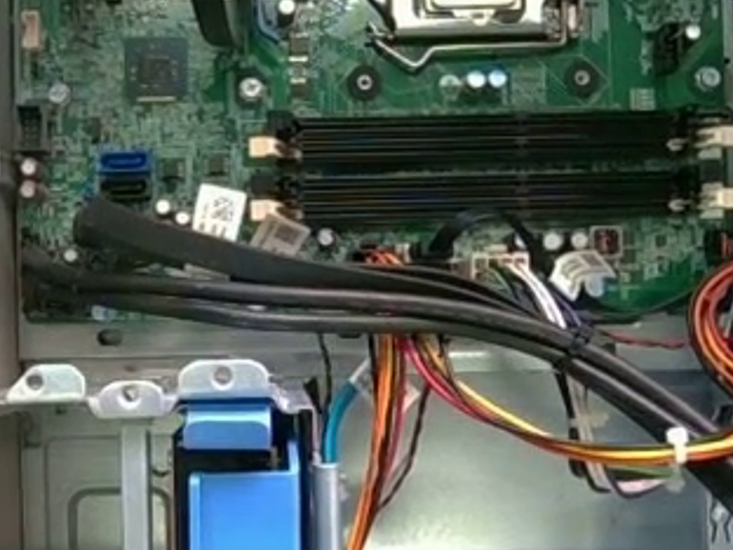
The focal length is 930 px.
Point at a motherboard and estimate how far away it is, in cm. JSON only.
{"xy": [346, 3], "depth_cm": 32.2}
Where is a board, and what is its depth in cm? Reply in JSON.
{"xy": [116, 66], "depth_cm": 32.2}
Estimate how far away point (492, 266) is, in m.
0.295
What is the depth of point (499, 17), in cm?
31.7
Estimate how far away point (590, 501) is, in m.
0.336
